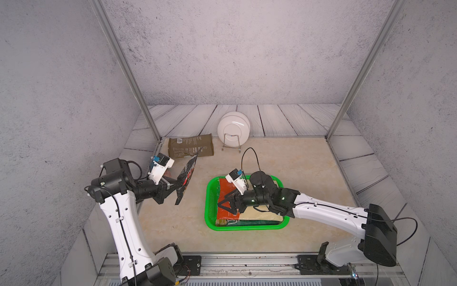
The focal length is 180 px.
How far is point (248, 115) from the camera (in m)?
1.127
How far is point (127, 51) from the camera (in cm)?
85.1
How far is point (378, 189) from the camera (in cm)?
85.8
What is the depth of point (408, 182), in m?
0.703
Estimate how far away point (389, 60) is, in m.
0.783
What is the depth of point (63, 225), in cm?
57.2
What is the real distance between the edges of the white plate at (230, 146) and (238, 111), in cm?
21.9
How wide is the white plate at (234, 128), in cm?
20.5
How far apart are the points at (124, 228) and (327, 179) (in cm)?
100.8
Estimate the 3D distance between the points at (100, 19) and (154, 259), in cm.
91.9
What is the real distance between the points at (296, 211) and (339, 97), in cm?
83.0
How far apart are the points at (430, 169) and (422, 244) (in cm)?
27.6
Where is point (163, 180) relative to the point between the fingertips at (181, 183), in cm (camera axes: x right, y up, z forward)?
-3.2, 2.5, -8.3
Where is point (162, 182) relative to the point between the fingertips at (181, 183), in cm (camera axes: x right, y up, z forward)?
-2.8, 2.1, -9.7
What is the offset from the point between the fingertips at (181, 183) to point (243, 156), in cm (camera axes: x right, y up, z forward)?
22.3, 9.7, -0.7
